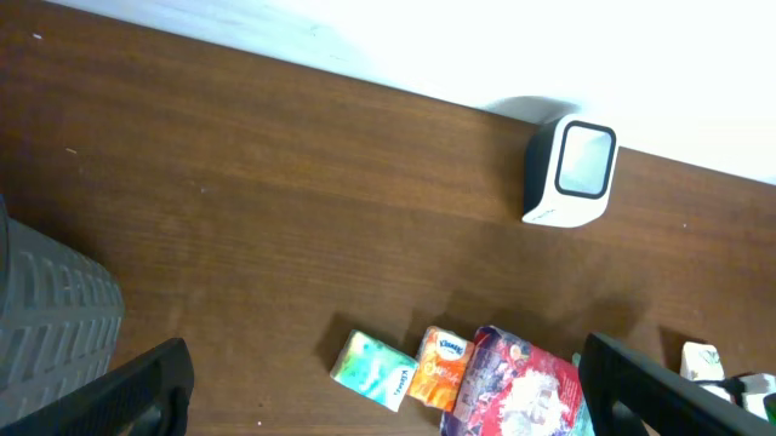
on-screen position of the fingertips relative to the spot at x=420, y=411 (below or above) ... above
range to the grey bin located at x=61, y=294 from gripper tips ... 22.8 cm
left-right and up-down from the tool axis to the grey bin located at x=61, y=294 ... left: 18.8 cm, down: 6.6 cm
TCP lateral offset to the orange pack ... right: 6.0 cm
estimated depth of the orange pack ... 42.2 cm
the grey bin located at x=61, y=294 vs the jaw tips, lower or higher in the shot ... higher
